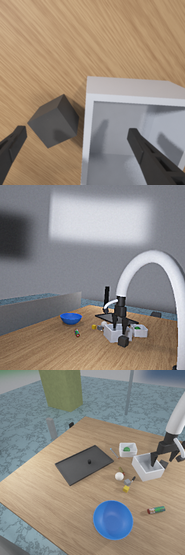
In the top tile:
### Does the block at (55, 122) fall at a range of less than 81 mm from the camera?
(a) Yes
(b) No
(b)

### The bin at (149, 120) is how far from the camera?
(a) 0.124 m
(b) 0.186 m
(b)

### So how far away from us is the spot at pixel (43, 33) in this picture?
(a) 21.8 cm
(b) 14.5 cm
(b)

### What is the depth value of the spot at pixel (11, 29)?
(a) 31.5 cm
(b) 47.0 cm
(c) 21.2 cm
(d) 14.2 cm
(d)

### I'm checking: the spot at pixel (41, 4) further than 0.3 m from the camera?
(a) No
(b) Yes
(a)

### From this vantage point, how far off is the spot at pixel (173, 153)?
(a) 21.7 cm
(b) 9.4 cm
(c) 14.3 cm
(c)

